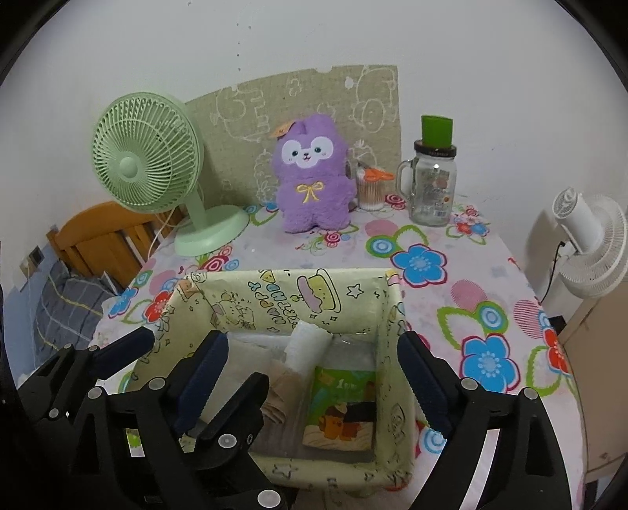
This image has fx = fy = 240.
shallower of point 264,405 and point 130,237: Point 264,405
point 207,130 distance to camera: 44.0 centimetres
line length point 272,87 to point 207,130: 17.5 centimetres
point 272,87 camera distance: 37.6 centimetres
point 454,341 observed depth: 22.5 centimetres
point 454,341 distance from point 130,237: 89.7 centimetres
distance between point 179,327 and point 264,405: 10.7 centimetres
